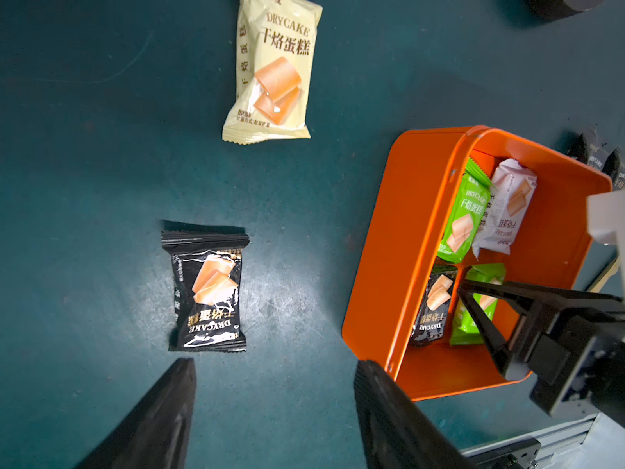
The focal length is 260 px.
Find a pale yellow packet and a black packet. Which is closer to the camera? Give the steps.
Pale yellow packet: pixel (276, 26), depth: about 13.7 cm
Black packet: pixel (206, 255), depth: about 15.8 cm
Depths: 13.7 < 15.8
Closer to the camera: pale yellow packet
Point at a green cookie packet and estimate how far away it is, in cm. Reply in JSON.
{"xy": [474, 192], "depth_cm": 21.9}
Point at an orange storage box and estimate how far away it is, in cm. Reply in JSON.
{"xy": [438, 370], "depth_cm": 23.0}
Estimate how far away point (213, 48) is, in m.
0.14
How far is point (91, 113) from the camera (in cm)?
13.4
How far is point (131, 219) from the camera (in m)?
0.15
